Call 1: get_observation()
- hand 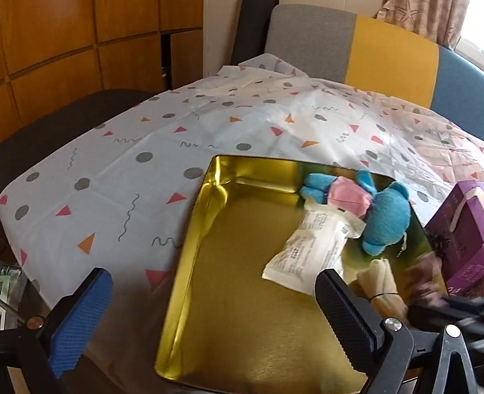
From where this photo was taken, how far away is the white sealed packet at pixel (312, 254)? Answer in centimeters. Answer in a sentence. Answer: The scene depth at the white sealed packet at pixel (312, 254) is 24.0 cm.
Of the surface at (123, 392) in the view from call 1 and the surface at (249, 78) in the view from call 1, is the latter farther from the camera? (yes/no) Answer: yes
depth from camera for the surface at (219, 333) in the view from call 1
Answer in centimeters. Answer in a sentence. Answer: The distance from the camera to the surface at (219, 333) in the view from call 1 is 20.2 cm.
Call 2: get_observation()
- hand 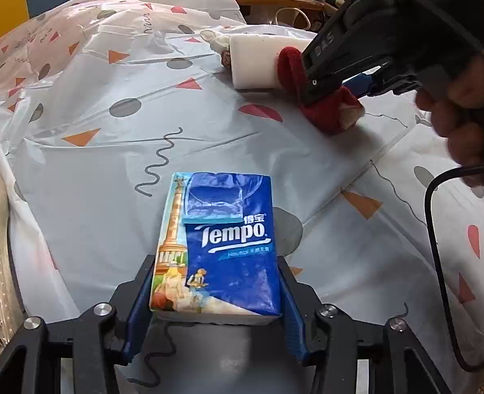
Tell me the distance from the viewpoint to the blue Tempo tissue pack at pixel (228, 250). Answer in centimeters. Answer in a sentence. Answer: The blue Tempo tissue pack at pixel (228, 250) appears at a camera distance of 10.4 cm.
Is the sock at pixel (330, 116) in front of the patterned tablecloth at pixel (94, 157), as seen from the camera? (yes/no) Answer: no
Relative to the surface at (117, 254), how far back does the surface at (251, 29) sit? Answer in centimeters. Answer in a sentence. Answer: Measured from the camera, the surface at (251, 29) sits behind the surface at (117, 254) by 25.5 cm.
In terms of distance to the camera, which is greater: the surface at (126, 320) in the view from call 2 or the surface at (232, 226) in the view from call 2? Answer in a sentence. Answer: Of the surface at (126, 320) in the view from call 2 and the surface at (232, 226) in the view from call 2, the one with the larger depth is the surface at (232, 226) in the view from call 2.
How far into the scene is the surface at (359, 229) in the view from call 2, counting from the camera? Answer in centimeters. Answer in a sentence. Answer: The surface at (359, 229) in the view from call 2 is at a depth of 14.8 cm.
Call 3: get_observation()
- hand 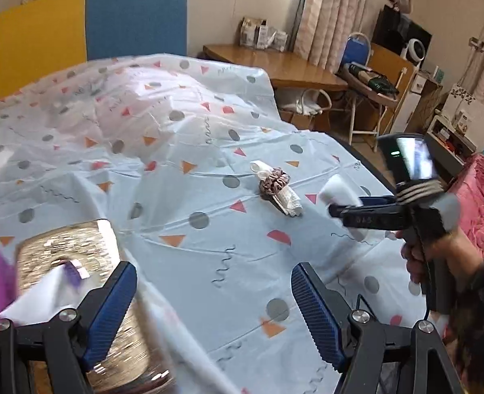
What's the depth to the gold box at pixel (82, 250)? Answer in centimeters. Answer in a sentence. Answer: Seen from the camera, the gold box at pixel (82, 250) lies at a depth of 18.6 cm.
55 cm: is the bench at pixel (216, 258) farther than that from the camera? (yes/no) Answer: no
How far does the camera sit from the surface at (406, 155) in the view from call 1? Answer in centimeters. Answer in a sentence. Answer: The surface at (406, 155) in the view from call 1 has a depth from the camera of 53.6 cm.
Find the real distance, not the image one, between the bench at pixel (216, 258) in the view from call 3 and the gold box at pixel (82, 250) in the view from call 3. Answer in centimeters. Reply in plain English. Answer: Straight-line distance, the bench at pixel (216, 258) in the view from call 3 to the gold box at pixel (82, 250) in the view from call 3: 18.3 cm.
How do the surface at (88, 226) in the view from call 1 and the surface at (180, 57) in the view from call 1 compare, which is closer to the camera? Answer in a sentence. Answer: Of the surface at (88, 226) in the view from call 1 and the surface at (180, 57) in the view from call 1, the lower depth value goes to the surface at (88, 226) in the view from call 1.
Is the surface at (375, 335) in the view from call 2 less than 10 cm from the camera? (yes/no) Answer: yes
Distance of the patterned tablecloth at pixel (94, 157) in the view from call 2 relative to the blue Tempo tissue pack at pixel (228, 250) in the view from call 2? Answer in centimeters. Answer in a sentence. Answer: The direct distance between the blue Tempo tissue pack at pixel (228, 250) in the view from call 2 and the patterned tablecloth at pixel (94, 157) in the view from call 2 works out to 13.0 cm.
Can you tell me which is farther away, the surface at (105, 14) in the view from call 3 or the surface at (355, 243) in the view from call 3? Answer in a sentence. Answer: Of the two, the surface at (105, 14) in the view from call 3 and the surface at (355, 243) in the view from call 3, the farther is the surface at (105, 14) in the view from call 3.
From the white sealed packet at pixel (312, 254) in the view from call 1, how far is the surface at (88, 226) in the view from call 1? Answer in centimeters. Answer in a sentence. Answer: The distance separating the white sealed packet at pixel (312, 254) in the view from call 1 and the surface at (88, 226) in the view from call 1 is roughly 27.6 cm.
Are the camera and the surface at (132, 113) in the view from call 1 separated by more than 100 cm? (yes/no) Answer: no
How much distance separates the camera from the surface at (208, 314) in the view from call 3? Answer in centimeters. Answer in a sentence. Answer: The depth of the surface at (208, 314) in the view from call 3 is 27.3 cm.
